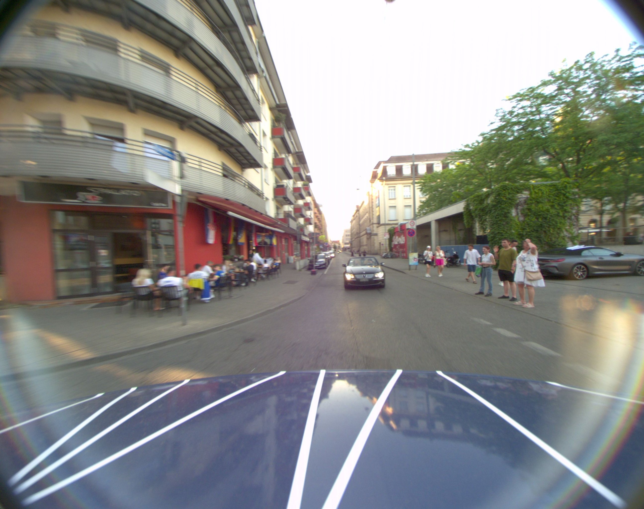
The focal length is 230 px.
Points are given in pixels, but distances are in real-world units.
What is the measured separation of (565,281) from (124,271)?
65.3ft

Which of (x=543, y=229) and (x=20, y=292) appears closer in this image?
(x=20, y=292)

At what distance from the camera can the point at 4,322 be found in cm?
603

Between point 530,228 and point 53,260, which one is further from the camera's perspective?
point 530,228

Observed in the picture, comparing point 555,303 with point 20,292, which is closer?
point 555,303

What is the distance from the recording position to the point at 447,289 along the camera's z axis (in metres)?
9.75

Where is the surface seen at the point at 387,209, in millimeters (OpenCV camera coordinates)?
(14610, -10891, 51436)

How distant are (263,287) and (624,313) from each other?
39.0 feet

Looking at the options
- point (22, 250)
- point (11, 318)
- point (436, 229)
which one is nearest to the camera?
point (11, 318)

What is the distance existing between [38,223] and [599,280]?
21074mm

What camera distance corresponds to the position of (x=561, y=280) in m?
10.3

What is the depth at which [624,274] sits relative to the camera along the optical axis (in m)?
9.41

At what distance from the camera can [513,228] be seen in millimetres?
12934

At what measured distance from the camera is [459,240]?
794 inches

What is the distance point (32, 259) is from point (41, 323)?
313 cm

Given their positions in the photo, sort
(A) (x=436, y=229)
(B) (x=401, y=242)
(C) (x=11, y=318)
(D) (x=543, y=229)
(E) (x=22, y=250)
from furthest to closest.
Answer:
(B) (x=401, y=242)
(A) (x=436, y=229)
(D) (x=543, y=229)
(E) (x=22, y=250)
(C) (x=11, y=318)

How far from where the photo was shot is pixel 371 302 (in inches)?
295

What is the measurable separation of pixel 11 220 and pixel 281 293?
918cm

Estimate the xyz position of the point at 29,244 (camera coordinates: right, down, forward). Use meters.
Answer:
(-9.54, -0.40, 7.34)

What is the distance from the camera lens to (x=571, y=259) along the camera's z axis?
31.0ft

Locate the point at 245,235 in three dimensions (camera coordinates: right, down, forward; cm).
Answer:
(-506, -141, 1468)

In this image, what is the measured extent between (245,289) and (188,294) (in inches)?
165

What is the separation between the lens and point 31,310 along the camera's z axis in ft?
22.5
